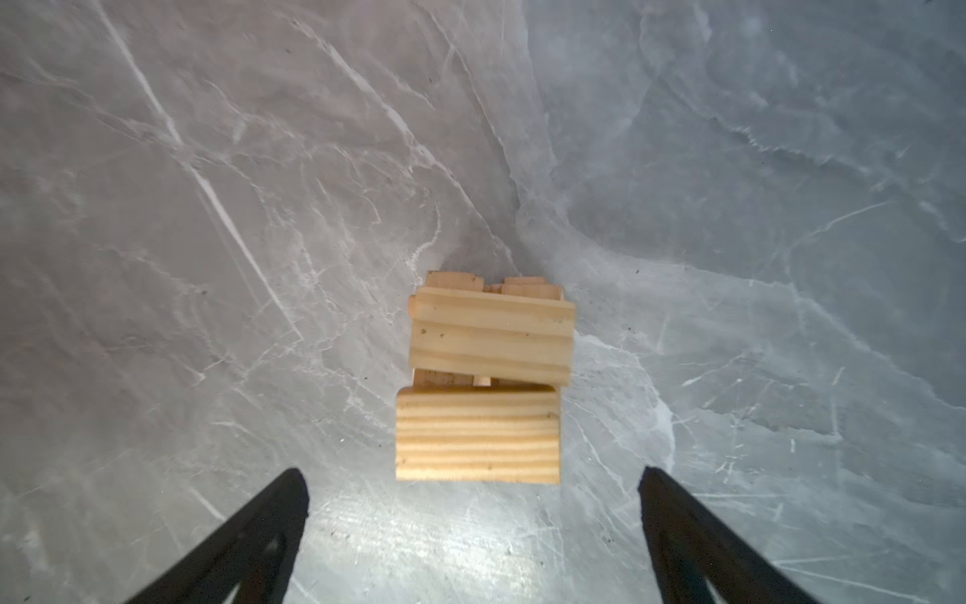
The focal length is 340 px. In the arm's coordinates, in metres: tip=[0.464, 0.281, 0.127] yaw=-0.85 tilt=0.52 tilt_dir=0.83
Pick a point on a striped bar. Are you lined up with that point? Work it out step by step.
Striped bar: pixel (478, 434)
Spot straight below the gripper: (475, 435)
Gap right in the image ≈ 0.001 m
Gap up in the image ≈ 0.000 m
Image right, in the arm's axes = (cos(yaw), sin(yaw)) = (cos(-0.85), sin(-0.85)) = (0.660, -0.751)
Image up, in the arm's axes = (-sin(yaw), cos(yaw)) = (0.751, 0.660)
Move = gap right · image right + gap up · image up = 0.001 · (0.660, -0.751) + 0.000 · (0.751, 0.660) = (0.001, -0.001) m
Target = tip + move = (0.464, 0.281) + (0.001, -0.001) = (0.465, 0.280) m
Length of the move = √(0.001² + (-0.001)²) = 0.001 m
Lined up (within 0.02 m)? 0.001 < 0.02, so yes
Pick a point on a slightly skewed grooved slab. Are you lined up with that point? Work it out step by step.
Slightly skewed grooved slab: pixel (491, 340)
Spot straight below the gripper: (475, 435)
Gap right in the image ≈ 0.007 m
Gap up in the image ≈ 0.035 m
Image right, in the arm's axes = (cos(yaw), sin(yaw)) = (cos(-0.85), sin(-0.85)) = (0.660, -0.751)
Image up, in the arm's axes = (-sin(yaw), cos(yaw)) = (0.751, 0.660)
Move = gap right · image right + gap up · image up = 0.007 · (0.660, -0.751) + 0.035 · (0.751, 0.660) = (0.031, 0.018) m
Target = tip + move = (0.464, 0.281) + (0.031, 0.018) = (0.495, 0.299) m
Length of the move = √(0.031² + 0.018²) = 0.036 m
Lined up (within 0.02 m)? 0.036 ≥ 0.02, so no
